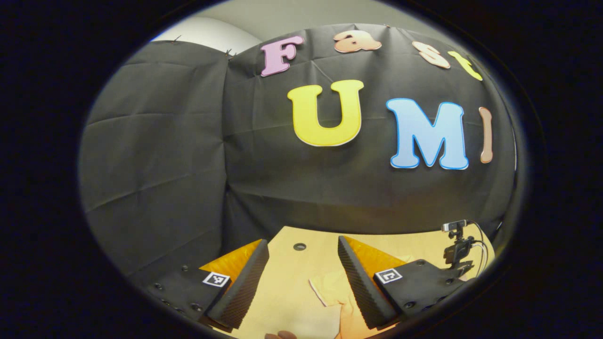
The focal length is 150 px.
(1) Estimate the distance from the camera to the spot at [235, 180]. Give it in mm.
Solution: 933 millimetres
(2) For this image, determine the depth of the table @ [287, 282]. Give it in mm.
Solution: 394 millimetres
(3) Which one is less deep in the scene, the spot at [309, 276] or the spot at [387, 155]?
Solution: the spot at [309, 276]
(4) Find the distance between the spot at [363, 179] and the camera. Give it in mm.
Solution: 614 millimetres
(5) How far does the camera sit from the spot at [324, 180], in mm?
Solution: 689 millimetres
(6) depth of the spot at [338, 178]
Give it in mm.
Solution: 659 millimetres
(7) Estimate depth: the spot at [406, 208]. Give it in mm.
Solution: 542 millimetres
(8) If you stretched a string from the table @ [287, 282] straight to the spot at [309, 276], how long would it be, in mm?
Solution: 84 millimetres
